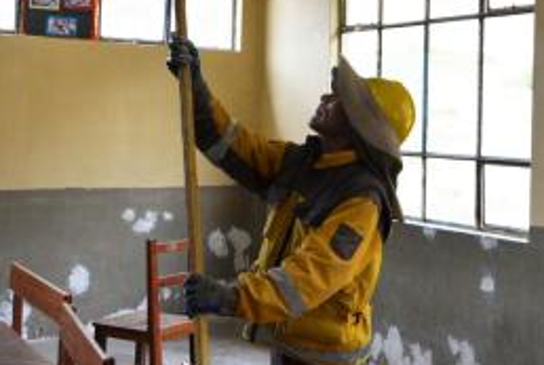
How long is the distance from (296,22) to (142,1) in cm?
109

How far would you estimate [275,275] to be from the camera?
2.27 metres

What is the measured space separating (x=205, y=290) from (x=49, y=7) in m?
4.93

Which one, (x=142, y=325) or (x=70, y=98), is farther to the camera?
(x=70, y=98)

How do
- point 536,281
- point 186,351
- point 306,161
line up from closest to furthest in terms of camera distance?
point 306,161, point 536,281, point 186,351

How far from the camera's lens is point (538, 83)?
474 cm

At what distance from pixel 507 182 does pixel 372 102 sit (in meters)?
2.75

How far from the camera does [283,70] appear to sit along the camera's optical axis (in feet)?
23.4

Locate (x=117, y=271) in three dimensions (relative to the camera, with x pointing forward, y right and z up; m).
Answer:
(7.05, -1.04, -0.60)

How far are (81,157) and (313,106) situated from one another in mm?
1597

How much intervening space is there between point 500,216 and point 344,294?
2.91 metres

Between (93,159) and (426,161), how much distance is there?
7.83ft

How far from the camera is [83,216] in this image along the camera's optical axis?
6945 millimetres

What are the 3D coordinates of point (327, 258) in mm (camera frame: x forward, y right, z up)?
(2336, 133, -177)

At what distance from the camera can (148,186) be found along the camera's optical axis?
7115mm

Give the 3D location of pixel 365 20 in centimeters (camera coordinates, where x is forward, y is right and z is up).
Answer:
(639, 61, 106)

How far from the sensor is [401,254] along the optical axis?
19.3 ft

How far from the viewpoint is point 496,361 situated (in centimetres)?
510

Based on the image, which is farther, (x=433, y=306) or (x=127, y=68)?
(x=127, y=68)

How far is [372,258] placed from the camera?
2.52 m

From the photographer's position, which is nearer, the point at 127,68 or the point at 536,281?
the point at 536,281

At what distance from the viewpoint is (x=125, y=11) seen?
6.98 meters

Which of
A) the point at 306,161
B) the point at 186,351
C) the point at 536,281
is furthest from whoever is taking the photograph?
the point at 186,351
